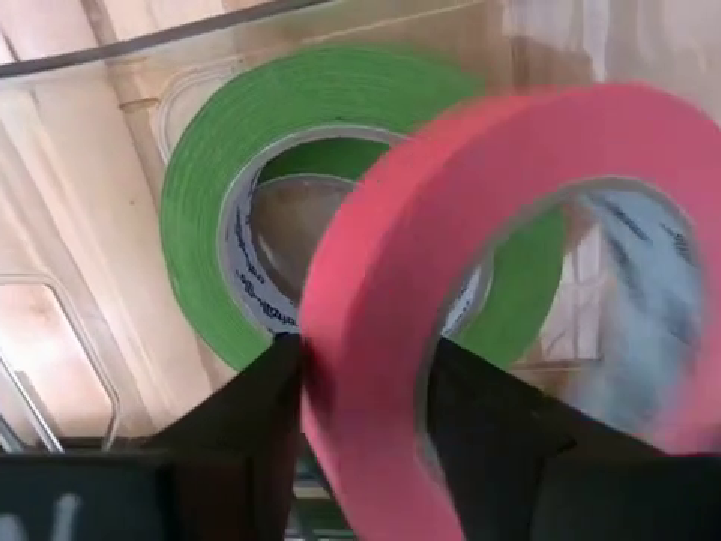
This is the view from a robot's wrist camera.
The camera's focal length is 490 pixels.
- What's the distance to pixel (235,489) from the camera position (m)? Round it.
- Approx. 0.05 m.
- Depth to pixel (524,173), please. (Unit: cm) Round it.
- Approx. 10 cm.
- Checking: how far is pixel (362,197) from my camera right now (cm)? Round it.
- Approx. 10 cm.
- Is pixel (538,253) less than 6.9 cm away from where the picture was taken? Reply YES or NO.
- NO.
